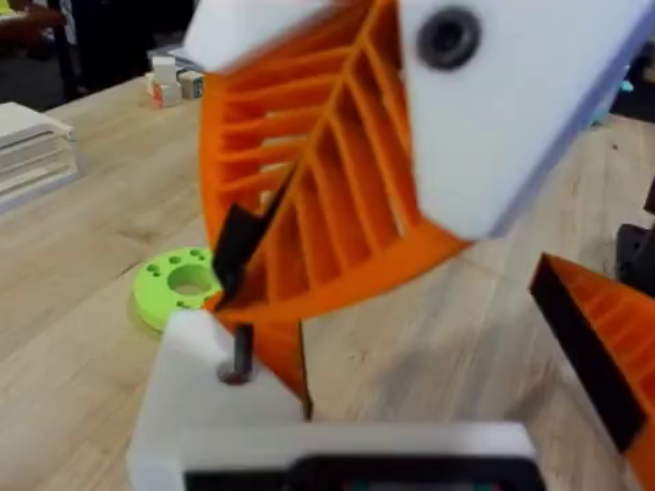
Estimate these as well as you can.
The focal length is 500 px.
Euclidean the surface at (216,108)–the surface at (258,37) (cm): 2
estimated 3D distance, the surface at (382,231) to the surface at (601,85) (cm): 5
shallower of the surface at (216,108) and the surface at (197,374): surface at (197,374)
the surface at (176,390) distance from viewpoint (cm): 10
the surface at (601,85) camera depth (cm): 9
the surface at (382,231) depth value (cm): 11
